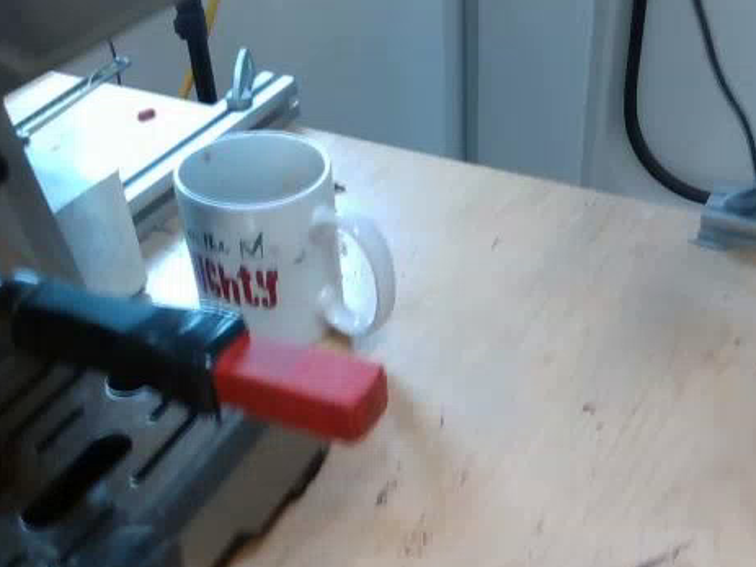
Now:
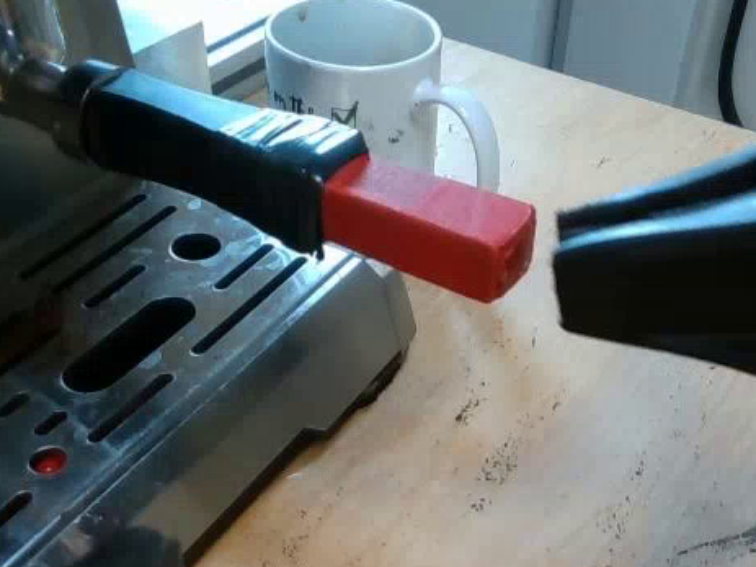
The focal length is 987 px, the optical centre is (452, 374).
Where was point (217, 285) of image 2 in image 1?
[150, 417]
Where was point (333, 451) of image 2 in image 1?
[269, 545]
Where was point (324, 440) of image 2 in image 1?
[258, 537]
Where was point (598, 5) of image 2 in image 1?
[501, 64]
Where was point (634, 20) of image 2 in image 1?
[535, 75]
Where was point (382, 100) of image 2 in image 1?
[284, 228]
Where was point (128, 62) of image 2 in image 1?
[53, 227]
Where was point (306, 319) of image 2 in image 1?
[230, 437]
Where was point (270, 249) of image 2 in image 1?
hidden
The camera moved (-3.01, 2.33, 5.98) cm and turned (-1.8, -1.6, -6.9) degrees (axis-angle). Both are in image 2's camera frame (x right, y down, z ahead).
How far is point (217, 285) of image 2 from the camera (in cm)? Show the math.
In image 1: (150, 417)
Lens distortion: small
With the camera's turn undone = (150, 417) rotated by (1.8, 1.6, 6.9) degrees = (179, 351)
Shift in y = 351 - 285 = 66 px
Pixels from centre = 351 - 374 = -23 px
Depth = (focal length · move down - pixels from centre · move ahead) / shift = (987 · 2.33 - (-23) · 5.98) / 66 = (2299.71 - (-137.54)) / 66 = 2437.25 / 66 = 36.9 cm
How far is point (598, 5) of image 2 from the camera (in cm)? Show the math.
In image 1: (501, 64)
Lens distortion: small
With the camera's turn undone = (501, 64) rotated by (1.8, 1.6, 6.9) degrees = (569, 39)
Shift in y = 39 - 5 = 34 px
Pixels from centre = 39 - 374 = -335 px
Depth = (focal length · move down - pixels from centre · move ahead) / shift = (987 · 2.33 - (-335) · 5.98) / 34 = (2299.71 - (-2003.3)) / 34 = 4303.01 / 34 = 126.6 cm
